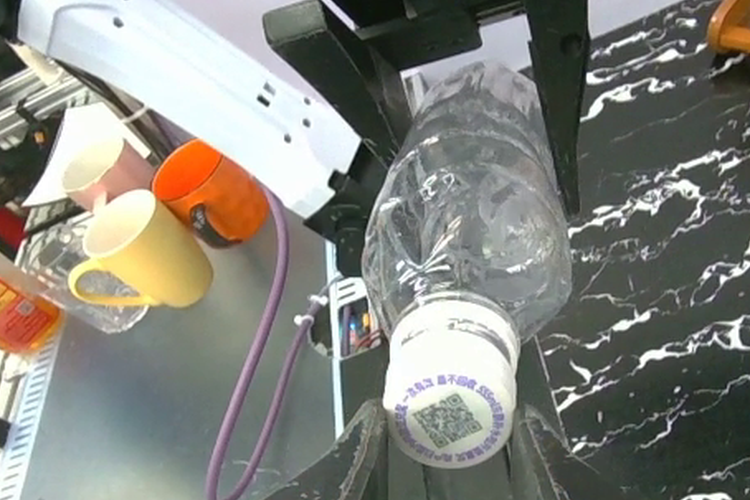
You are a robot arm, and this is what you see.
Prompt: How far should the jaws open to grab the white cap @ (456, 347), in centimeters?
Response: Looks like 2.8 centimeters.

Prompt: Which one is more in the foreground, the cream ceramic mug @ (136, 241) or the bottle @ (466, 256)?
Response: The bottle, by the look of it.

